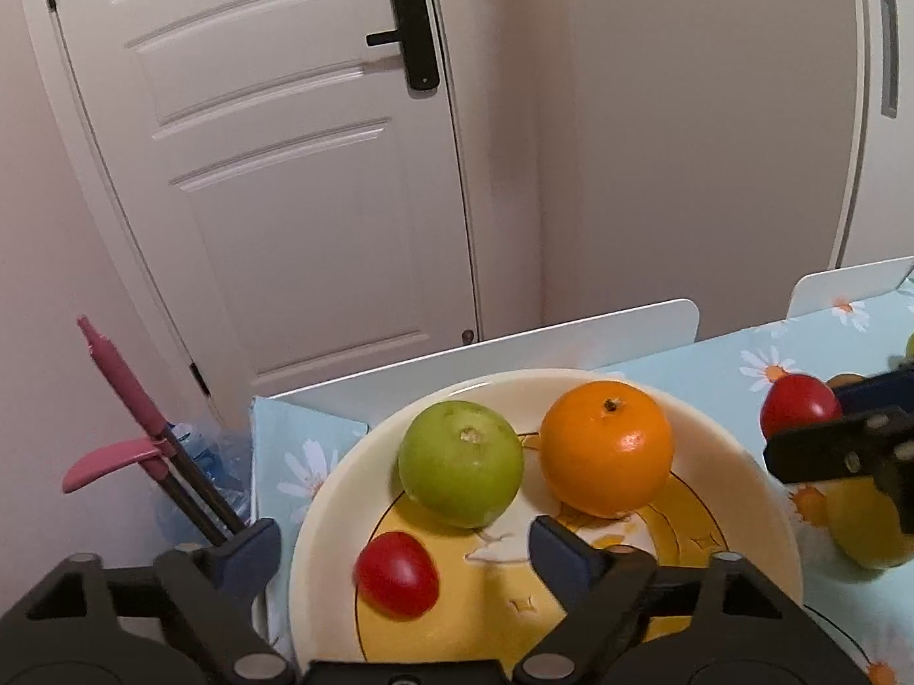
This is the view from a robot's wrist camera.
distance from the small red tomato at column 398, row 574 to the orange at column 606, row 450: 94mm.
width of the green fruit in scene: 53mm.
measured distance the cream plate at column 733, row 466 to the green fruit at column 461, row 463: 125mm.
